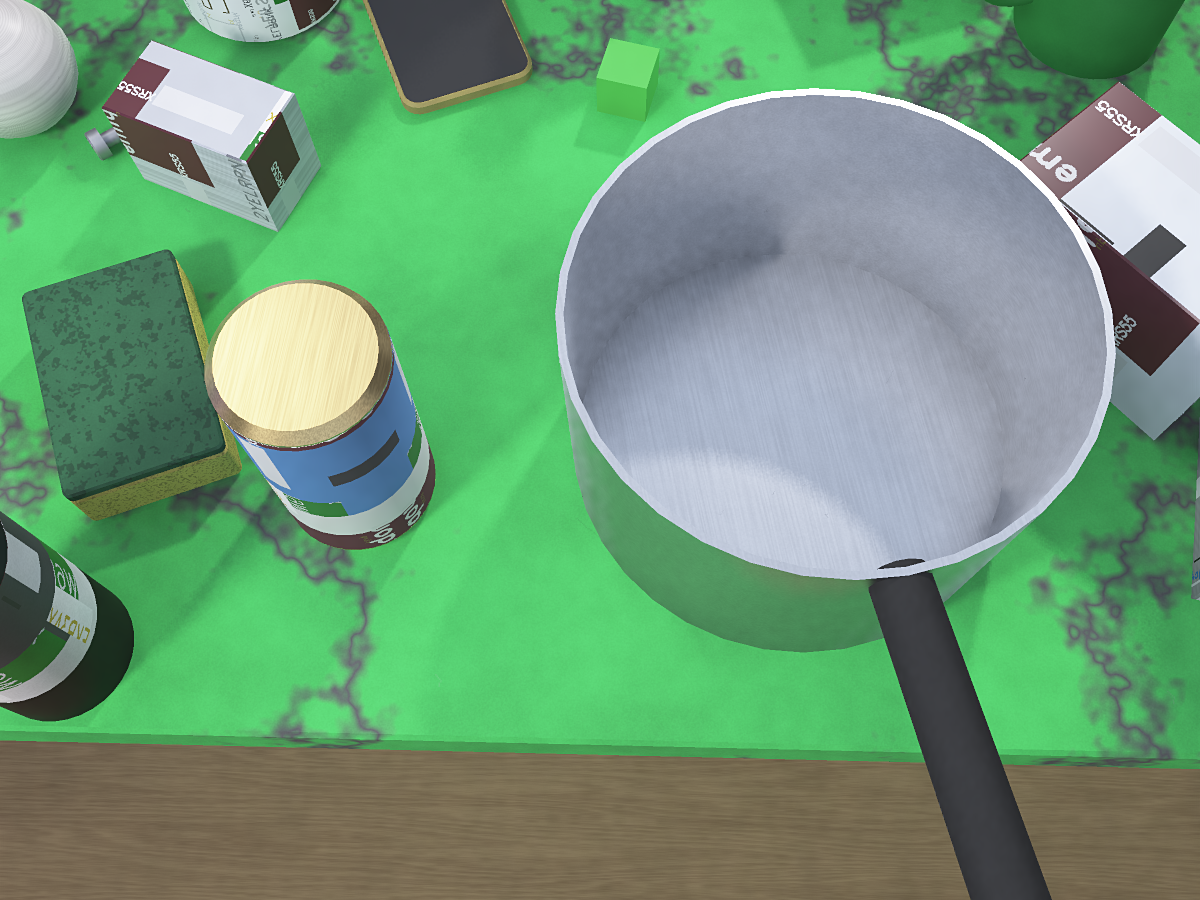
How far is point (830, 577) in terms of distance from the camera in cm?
39.3

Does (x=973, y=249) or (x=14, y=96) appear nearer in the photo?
(x=973, y=249)

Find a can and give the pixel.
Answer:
(323, 411)

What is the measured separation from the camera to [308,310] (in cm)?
42.6

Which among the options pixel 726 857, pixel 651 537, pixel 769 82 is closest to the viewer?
pixel 651 537

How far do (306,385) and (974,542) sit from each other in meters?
0.29

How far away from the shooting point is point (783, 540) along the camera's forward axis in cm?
51.5

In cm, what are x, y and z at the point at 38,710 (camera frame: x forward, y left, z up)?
(47.2, 22.1, -10.2)

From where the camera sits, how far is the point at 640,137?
60.2 centimetres

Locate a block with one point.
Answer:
[627,79]

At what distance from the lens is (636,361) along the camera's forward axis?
549 mm

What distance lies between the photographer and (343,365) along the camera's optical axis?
41.7 cm

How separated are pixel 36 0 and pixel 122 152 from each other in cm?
11.6

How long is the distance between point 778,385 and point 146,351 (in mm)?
279

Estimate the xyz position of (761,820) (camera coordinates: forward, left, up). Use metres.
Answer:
(1.122, -0.151, -0.346)

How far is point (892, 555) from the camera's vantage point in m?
0.51

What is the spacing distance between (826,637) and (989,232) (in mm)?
178

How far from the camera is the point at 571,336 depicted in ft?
1.53

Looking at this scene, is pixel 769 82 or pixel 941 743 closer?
pixel 941 743
